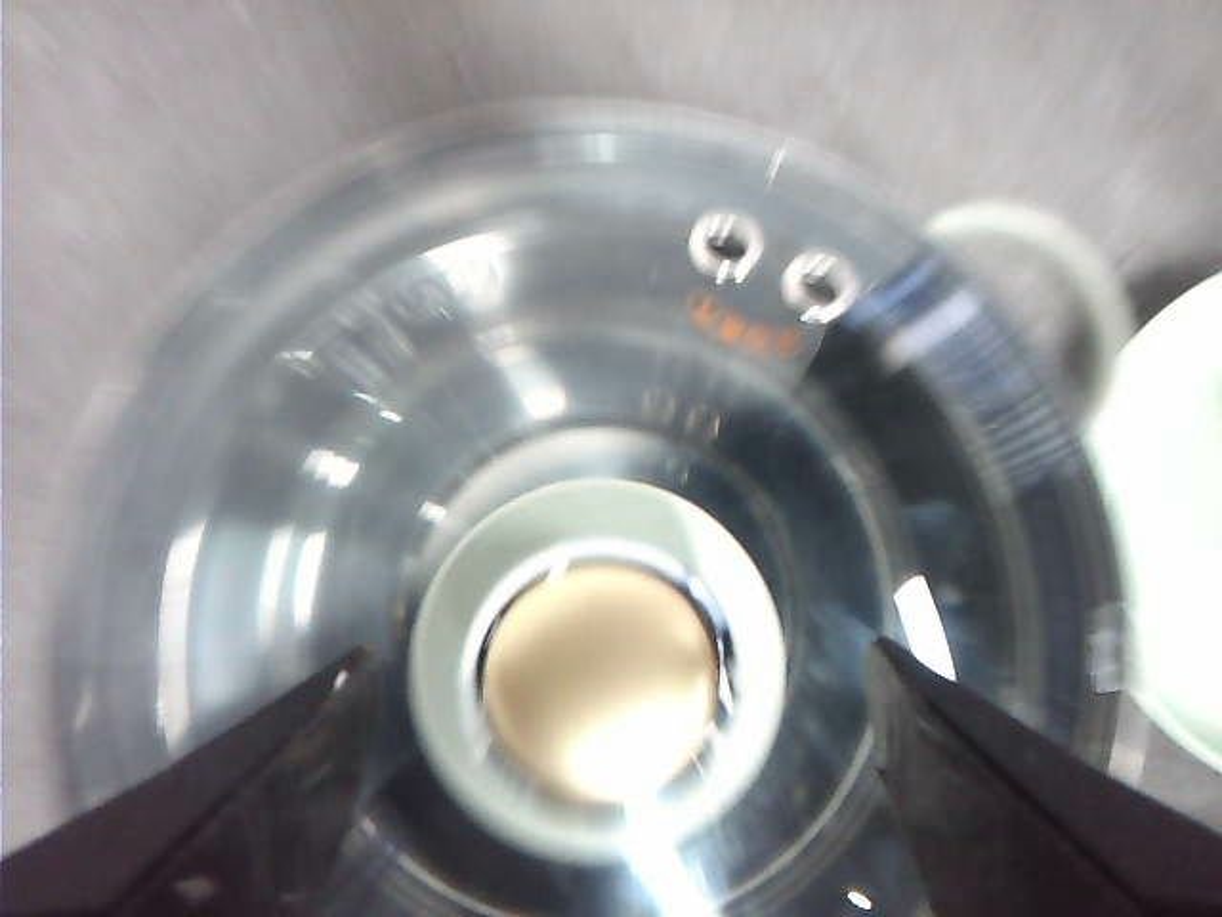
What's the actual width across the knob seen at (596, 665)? 3.8 cm
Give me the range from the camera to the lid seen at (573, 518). 15.2 cm
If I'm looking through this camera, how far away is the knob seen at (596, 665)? 14.1 cm
